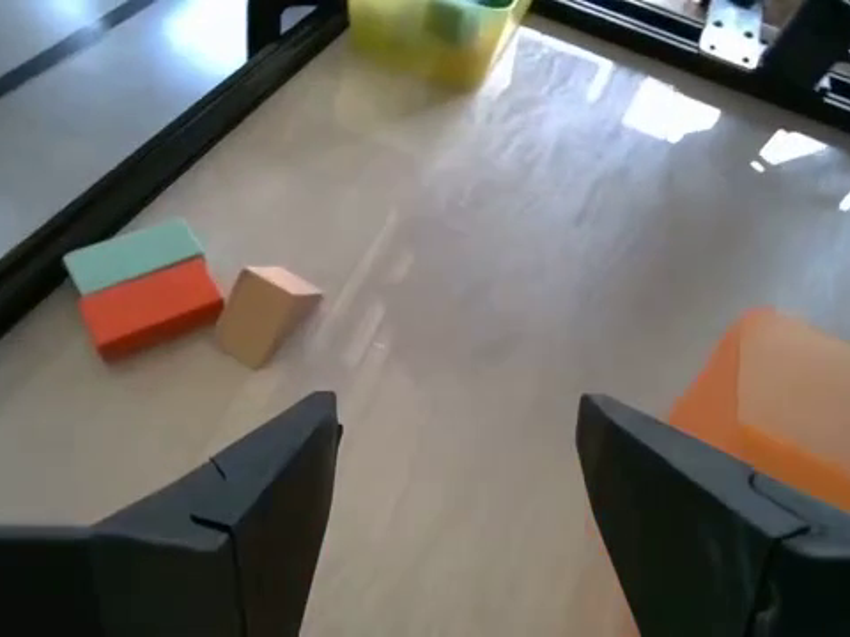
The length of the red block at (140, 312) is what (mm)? roughly 60 millimeters
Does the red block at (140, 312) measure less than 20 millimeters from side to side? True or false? false
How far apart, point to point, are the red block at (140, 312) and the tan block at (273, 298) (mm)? roughly 62 millimeters
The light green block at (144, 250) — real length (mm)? roughly 61 millimeters
